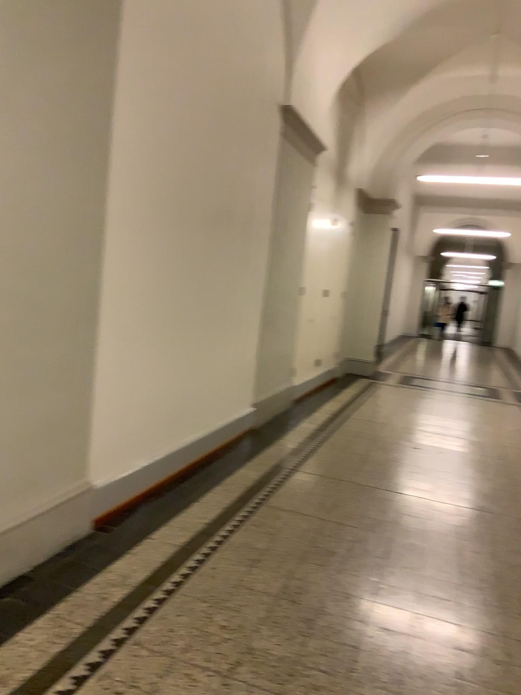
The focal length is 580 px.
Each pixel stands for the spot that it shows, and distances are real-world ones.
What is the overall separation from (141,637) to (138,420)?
4.51 feet

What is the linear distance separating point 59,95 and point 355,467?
3.43m

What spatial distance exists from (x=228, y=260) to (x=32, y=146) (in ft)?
7.01

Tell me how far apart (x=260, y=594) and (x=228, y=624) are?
0.28 m

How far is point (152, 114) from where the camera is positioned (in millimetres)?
3072

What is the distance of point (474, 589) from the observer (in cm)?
289

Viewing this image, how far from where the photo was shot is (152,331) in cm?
340

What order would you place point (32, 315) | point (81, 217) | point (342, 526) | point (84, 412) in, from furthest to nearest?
point (342, 526), point (84, 412), point (81, 217), point (32, 315)

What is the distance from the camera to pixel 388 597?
271cm

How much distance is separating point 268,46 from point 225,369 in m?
2.56

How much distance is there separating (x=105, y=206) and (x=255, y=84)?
2.14 meters

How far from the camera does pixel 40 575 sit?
2.56m

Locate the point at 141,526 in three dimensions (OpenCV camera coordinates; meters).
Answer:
(-0.65, 1.02, 3.15)

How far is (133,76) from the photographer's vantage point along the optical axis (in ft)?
9.42

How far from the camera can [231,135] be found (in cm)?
405

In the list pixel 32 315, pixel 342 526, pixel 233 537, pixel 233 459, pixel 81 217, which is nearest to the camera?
pixel 32 315

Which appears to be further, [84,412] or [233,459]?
[233,459]

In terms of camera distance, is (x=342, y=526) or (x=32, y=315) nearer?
(x=32, y=315)

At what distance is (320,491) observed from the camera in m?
4.02

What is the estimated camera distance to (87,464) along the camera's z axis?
294 centimetres

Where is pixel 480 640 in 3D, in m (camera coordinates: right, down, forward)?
(0.95, 1.29, 2.47)

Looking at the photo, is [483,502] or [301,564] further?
[483,502]

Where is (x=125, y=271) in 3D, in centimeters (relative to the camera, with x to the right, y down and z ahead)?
(-71, -36, 305)
